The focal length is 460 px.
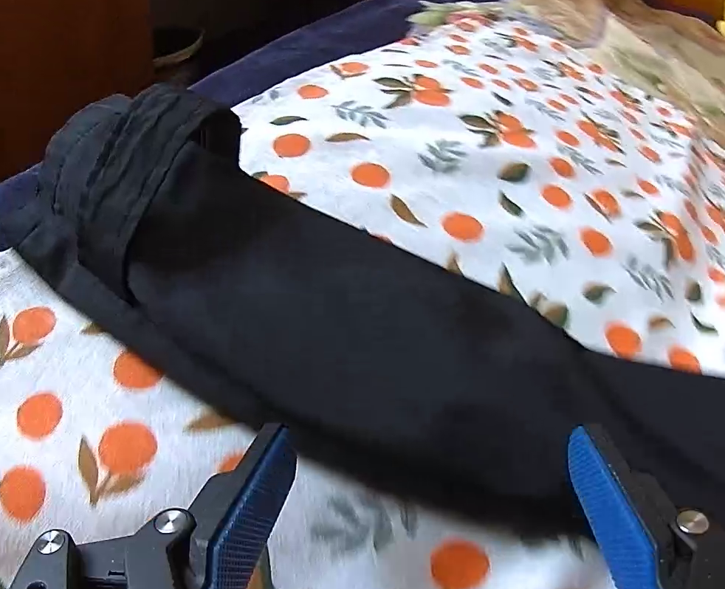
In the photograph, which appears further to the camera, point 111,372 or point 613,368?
point 613,368

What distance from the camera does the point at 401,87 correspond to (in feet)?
0.877

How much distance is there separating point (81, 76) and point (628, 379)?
28.85 inches

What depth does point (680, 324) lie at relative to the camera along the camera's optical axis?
182mm

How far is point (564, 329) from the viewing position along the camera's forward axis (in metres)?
0.173

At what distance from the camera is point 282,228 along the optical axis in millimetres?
153

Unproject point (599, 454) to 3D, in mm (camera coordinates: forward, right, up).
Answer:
(85, 51, -35)

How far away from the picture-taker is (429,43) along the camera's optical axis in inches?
13.32

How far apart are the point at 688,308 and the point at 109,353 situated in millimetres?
258

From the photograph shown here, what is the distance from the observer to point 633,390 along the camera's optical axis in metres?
0.150

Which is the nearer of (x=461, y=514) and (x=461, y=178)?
(x=461, y=514)

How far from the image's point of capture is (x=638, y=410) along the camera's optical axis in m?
0.145

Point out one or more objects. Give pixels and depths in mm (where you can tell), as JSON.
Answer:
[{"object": "cuff", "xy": [125, 168], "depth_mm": 140}, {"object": "orange-print sheet", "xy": [37, 412]}]

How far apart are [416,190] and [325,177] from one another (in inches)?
1.69

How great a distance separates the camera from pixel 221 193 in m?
0.149

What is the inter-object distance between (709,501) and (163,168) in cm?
23.8

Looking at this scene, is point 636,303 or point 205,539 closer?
point 205,539

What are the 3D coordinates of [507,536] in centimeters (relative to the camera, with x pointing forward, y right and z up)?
(12.0, 4.2, -7.4)
